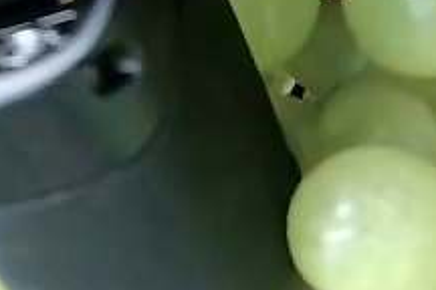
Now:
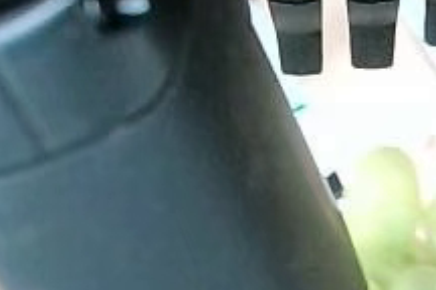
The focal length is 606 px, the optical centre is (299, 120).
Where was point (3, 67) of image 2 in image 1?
moved
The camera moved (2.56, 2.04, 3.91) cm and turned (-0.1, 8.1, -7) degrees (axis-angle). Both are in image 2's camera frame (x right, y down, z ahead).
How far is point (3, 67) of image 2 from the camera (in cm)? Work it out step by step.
In image 1: it moved, so can't triangulate
Depth ≈ 5.1 cm
